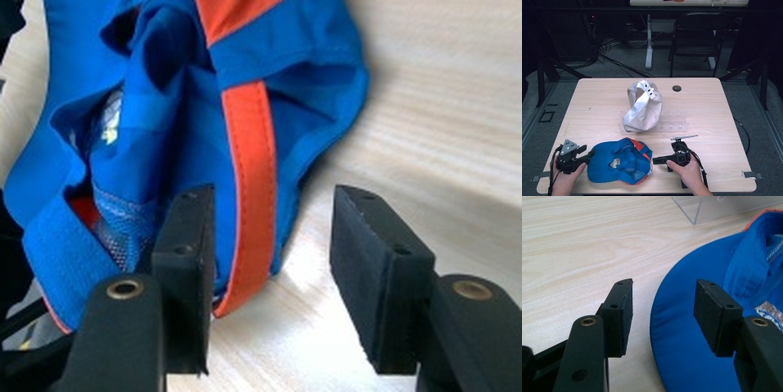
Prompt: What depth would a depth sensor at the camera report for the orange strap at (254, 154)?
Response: 0.136 metres.

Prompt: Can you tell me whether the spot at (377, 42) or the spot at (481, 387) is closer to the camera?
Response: The spot at (481, 387).

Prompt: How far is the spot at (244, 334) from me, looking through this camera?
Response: 0.156 metres.

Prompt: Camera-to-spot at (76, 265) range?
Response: 0.172 metres.

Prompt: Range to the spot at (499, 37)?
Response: 0.121 metres.

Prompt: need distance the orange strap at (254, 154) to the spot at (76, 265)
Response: 0.091 metres.

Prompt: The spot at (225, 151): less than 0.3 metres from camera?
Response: Yep.

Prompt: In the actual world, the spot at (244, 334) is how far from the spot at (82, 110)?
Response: 0.145 metres.

